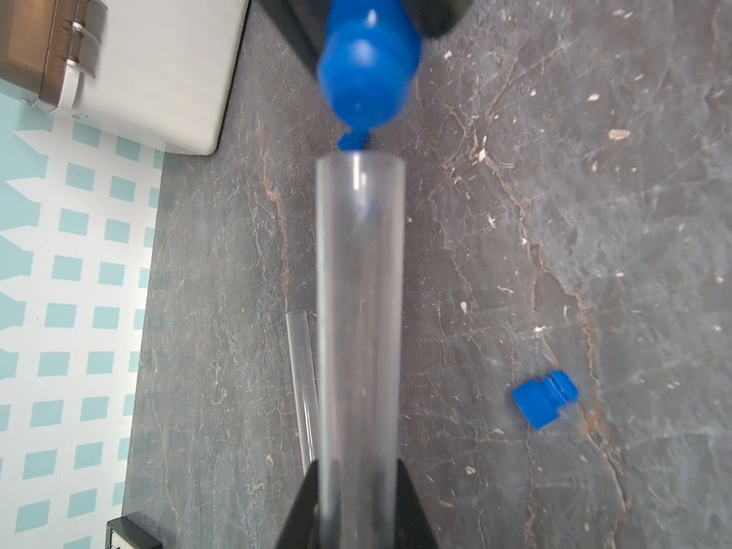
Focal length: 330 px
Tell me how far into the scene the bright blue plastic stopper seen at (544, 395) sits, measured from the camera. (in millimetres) 127
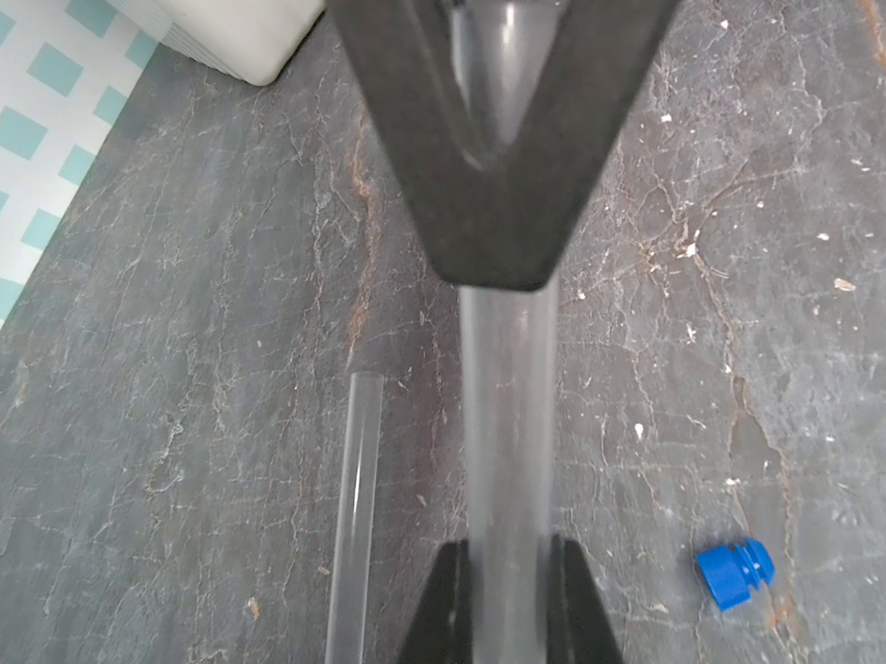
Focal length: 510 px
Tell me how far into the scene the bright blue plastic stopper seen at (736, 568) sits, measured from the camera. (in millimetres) 156
